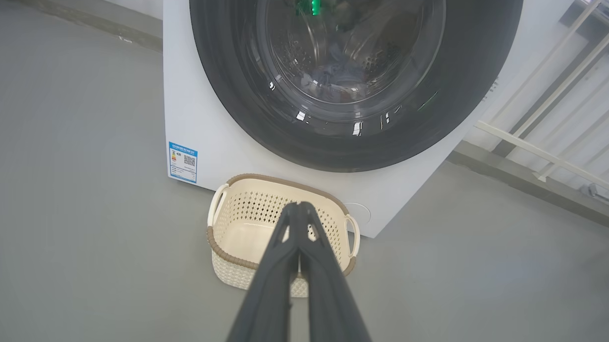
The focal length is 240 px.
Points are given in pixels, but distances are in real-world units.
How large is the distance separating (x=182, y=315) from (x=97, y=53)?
103.8 cm

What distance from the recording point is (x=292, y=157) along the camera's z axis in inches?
19.25

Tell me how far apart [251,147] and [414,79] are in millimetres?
346

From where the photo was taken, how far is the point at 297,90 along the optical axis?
0.47m

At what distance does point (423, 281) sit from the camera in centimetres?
64.9

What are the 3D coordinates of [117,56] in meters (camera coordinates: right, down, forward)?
(-0.746, -0.458, 0.923)

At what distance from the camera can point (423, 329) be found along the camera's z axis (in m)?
0.54

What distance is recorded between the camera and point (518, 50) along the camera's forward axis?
0.37 meters

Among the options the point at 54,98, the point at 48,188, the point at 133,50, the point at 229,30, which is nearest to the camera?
the point at 229,30

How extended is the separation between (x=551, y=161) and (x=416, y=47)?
1.49 metres

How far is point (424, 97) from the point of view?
0.41 meters

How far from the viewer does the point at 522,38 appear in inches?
13.95

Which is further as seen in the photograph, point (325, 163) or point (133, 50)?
point (133, 50)

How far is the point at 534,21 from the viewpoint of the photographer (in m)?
0.34

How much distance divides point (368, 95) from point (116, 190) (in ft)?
2.00

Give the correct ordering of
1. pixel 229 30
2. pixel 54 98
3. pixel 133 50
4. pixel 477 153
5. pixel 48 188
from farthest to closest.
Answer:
1. pixel 477 153
2. pixel 133 50
3. pixel 54 98
4. pixel 48 188
5. pixel 229 30

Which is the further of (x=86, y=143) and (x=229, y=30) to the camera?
(x=86, y=143)

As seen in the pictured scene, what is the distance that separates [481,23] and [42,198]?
0.85 m

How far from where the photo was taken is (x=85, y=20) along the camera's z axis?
968mm

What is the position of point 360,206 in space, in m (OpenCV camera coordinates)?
(0.141, 0.089, 0.612)

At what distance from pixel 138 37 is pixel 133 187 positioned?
804 millimetres

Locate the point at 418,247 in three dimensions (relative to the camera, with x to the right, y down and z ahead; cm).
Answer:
(35.3, 23.6, 74.7)
